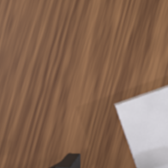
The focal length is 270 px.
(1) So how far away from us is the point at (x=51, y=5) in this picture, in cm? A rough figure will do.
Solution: around 27 centimetres
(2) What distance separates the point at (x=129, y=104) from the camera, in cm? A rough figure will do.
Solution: around 20 centimetres
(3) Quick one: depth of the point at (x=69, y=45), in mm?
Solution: around 268 millimetres
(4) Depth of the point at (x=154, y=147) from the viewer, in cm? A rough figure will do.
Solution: around 20 centimetres
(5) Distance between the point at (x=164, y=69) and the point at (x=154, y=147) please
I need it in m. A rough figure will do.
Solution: around 0.09 metres
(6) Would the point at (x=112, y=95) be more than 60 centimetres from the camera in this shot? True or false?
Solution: false
